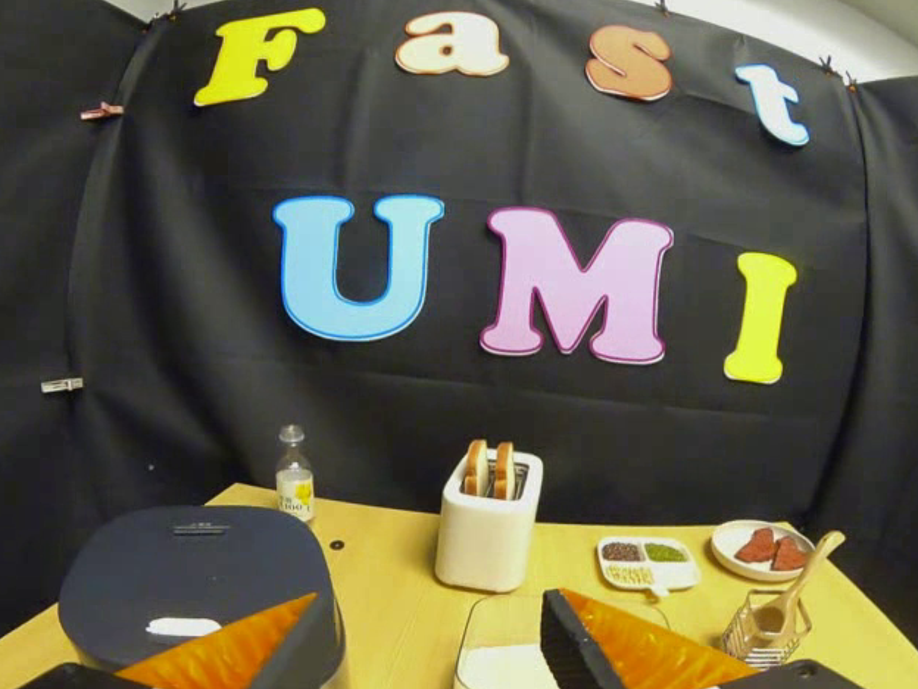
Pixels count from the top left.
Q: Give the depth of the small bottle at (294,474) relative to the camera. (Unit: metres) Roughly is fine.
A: 0.73 m
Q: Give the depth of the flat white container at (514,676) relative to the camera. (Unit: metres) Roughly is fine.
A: 0.39 m
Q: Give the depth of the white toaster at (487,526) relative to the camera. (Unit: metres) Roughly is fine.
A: 0.56 m
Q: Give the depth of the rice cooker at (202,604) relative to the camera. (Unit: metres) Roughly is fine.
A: 0.28 m
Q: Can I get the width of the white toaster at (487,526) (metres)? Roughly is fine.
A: 0.12 m
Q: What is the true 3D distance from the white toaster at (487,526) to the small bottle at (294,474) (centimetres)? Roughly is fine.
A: 34 cm
